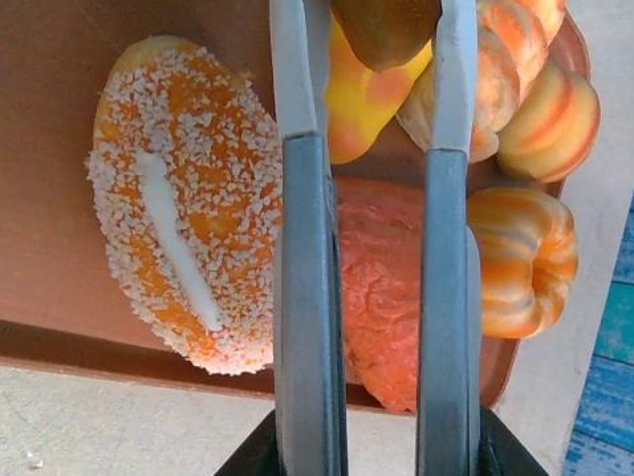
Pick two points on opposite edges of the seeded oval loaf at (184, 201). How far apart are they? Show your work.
Actual size ≈ 9.3 cm
Edge pixels: (184, 41), (184, 356)
Size in pixels = 356 - 41 = 315 px
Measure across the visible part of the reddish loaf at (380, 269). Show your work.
Actual size ≈ 10.4 cm
Edge pixels: (380, 184), (380, 403)
Size in pixels = 403 - 184 = 219 px
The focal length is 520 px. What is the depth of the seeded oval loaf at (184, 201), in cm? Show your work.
Depth = focal length · actual size / size in pixels = 520 · 9.3 / 315 = 15.4 cm
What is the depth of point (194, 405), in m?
0.203
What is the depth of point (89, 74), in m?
0.158
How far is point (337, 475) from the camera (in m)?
0.075
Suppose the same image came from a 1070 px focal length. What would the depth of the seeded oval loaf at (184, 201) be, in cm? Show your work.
Depth = focal length · actual size / size in pixels = 1070 · 9.3 / 315 = 31.6 cm
